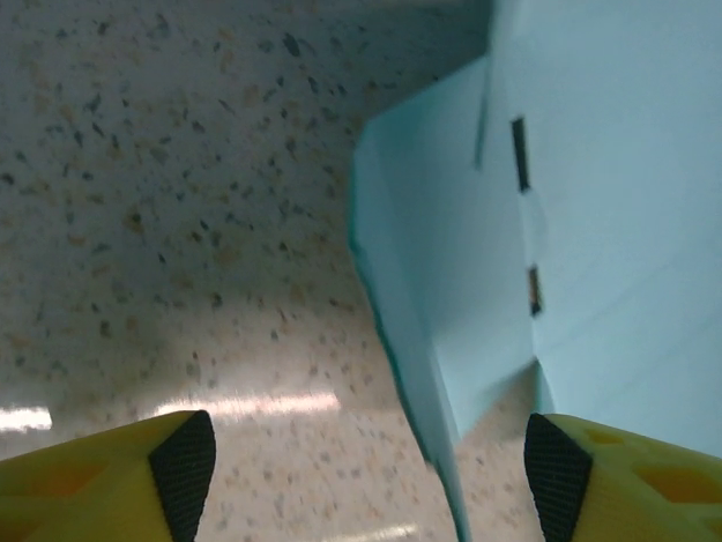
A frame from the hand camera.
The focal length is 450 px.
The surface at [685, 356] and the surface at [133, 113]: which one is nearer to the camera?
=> The surface at [133, 113].
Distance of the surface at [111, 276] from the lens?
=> 97 mm.
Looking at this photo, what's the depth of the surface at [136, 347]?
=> 102 mm.
